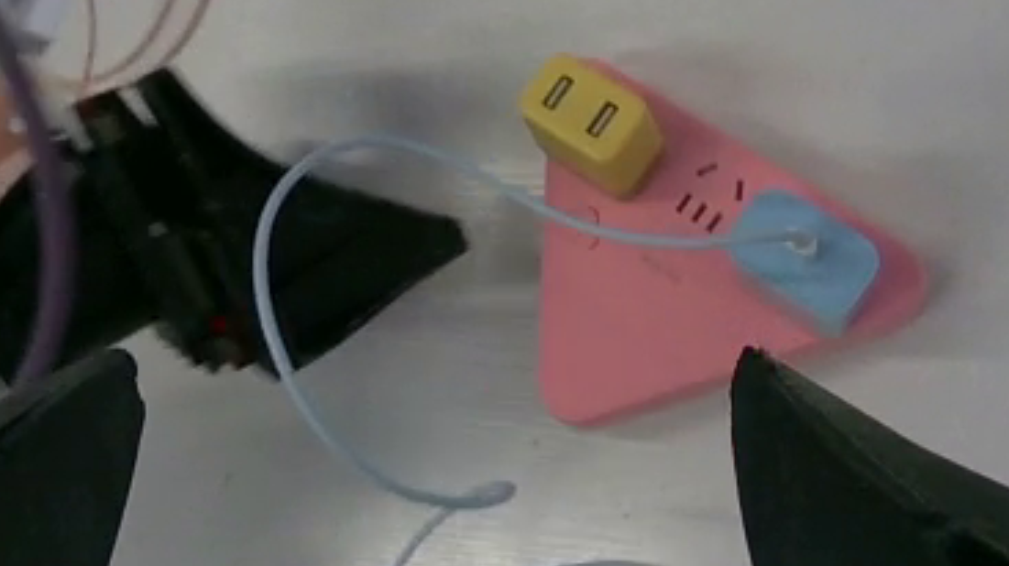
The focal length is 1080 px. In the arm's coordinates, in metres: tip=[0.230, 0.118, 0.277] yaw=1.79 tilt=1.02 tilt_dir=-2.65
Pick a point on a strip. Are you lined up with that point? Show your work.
Strip: at (666, 333)
Spot straight below the gripper: (757, 352)
Gap right in the image ≈ -0.024 m
Gap up in the image ≈ 0.006 m
Image right, in the arm's axes = (cos(yaw), sin(yaw)) = (cos(1.79), sin(1.79)) = (-0.217, 0.976)
Image up, in the arm's axes = (-sin(yaw), cos(yaw)) = (-0.976, -0.217)
Move = gap right × image right + gap up × image up = -0.024 × (-0.217, 0.976) + 0.006 × (-0.976, -0.217) = (-0.001, -0.025) m
Goal = tip + move = (0.230, 0.118) + (-0.001, -0.025) = (0.229, 0.093) m
Length of the move = √((-0.001)² + (-0.025)²) = 0.025 m
Lined up (within 0.02 m)? 0.025 ≥ 0.02, so no
